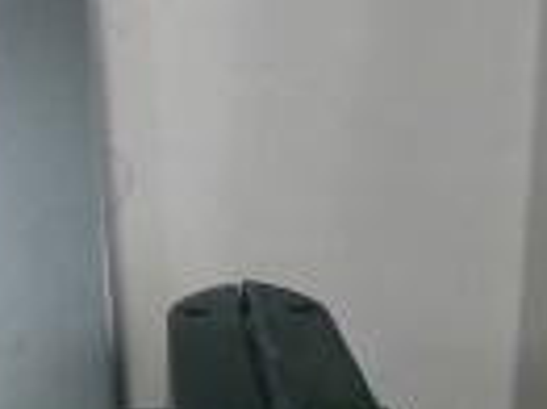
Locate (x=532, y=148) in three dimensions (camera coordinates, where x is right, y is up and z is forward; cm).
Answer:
(3.8, 0.8, 14.2)

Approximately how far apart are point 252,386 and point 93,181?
0.051 metres

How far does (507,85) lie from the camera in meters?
0.145

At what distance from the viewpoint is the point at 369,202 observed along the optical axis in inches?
5.30

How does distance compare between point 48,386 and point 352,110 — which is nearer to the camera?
point 48,386

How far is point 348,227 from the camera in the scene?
133 mm

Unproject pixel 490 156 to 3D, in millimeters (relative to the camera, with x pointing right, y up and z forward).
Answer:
(32, 7, 141)

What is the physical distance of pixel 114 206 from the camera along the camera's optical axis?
4.93 inches

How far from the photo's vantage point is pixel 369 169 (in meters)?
0.136

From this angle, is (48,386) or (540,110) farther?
(540,110)

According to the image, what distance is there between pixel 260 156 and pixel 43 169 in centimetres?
3.1

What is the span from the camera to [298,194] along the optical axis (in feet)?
0.435

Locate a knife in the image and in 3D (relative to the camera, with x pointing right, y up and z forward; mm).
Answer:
[35,277], at (-32, -10, 118)

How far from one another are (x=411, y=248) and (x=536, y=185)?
0.071 feet

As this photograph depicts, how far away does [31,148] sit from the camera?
0.406 feet

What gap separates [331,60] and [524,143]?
0.031 meters

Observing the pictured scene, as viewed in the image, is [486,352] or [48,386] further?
[486,352]

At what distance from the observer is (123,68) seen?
132 mm
